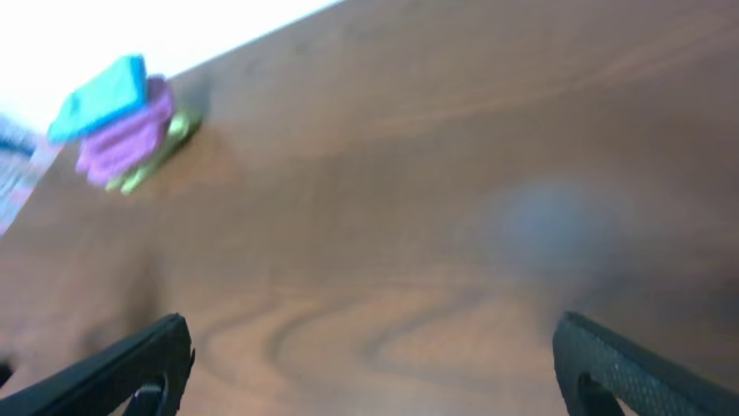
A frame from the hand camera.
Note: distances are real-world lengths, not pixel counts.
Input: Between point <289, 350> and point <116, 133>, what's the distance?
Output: 46.4 cm
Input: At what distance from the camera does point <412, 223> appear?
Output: 33.7 cm
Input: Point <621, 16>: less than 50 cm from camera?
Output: yes
